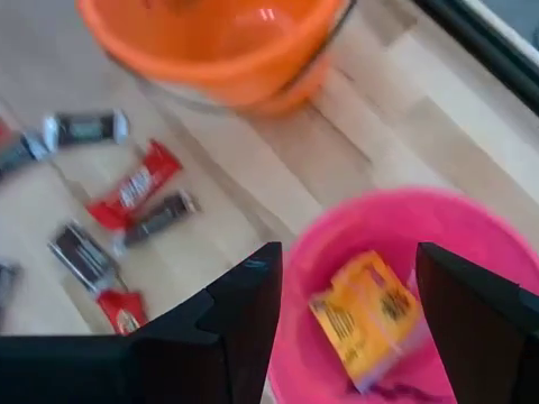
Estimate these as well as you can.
Query: how far forward along the approach axis is the yellow packet at 366,314 relative to the finger tips
Roughly is fine. Say it as you would aloud.
Result: thirteen centimetres
Query: How do I reposition the tool tip sideways and up or down so it's aimed at the yellow packet at 366,314? Roughly is fine. Say it as you would aloud.
Result: right by two centimetres; down by twelve centimetres
